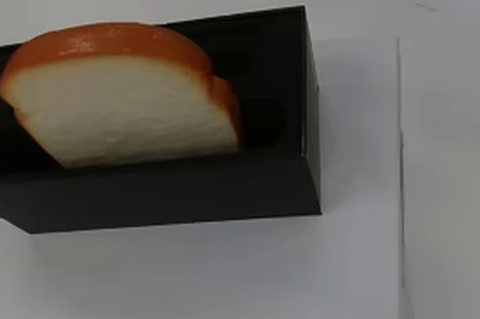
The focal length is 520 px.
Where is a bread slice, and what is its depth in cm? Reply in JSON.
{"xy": [116, 92], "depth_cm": 24.0}
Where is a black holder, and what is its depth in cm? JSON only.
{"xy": [259, 51], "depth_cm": 28.9}
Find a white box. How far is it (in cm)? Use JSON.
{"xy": [291, 300], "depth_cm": 29.9}
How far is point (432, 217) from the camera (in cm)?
41.3
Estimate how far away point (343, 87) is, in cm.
35.0
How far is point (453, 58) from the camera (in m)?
0.468
